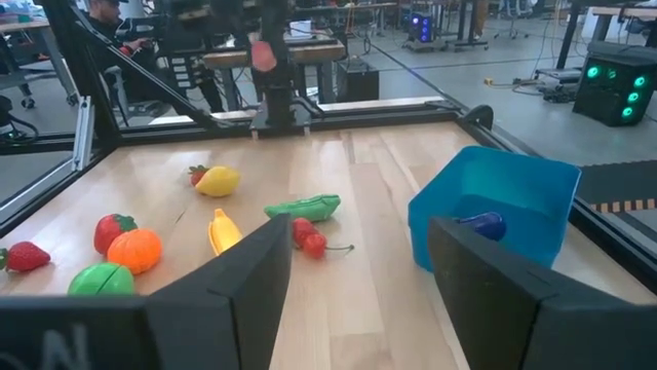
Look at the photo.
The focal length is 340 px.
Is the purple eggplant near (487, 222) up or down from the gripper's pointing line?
down

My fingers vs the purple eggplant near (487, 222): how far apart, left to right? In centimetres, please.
right: 16

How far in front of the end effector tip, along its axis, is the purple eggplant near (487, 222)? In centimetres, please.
22

